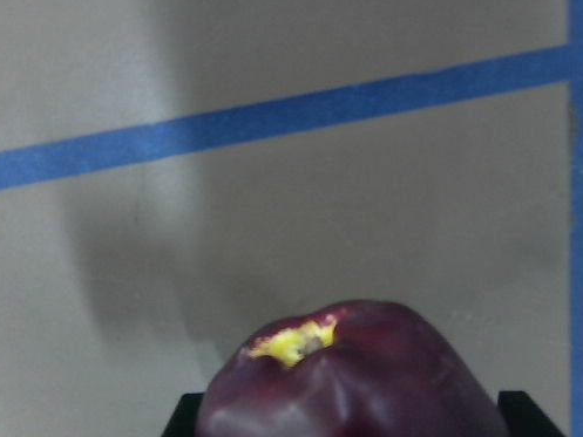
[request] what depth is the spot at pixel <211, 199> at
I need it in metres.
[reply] 0.154 m
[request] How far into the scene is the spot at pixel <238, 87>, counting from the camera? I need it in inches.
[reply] 5.7 in
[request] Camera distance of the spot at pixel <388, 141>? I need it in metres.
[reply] 0.153 m
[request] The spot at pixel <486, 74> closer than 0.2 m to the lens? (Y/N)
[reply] Y
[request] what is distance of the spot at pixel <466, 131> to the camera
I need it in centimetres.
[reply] 15.4 cm
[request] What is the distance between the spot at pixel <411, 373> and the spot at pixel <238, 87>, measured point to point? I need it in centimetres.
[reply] 8.9 cm
